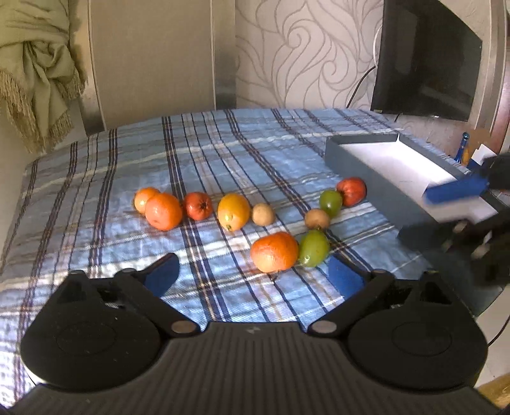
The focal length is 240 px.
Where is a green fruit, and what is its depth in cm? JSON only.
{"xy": [314, 247], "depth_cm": 19.1}
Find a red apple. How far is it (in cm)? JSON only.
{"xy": [353, 189], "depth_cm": 25.8}
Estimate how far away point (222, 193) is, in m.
0.287
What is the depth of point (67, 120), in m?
0.372
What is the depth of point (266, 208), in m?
0.237
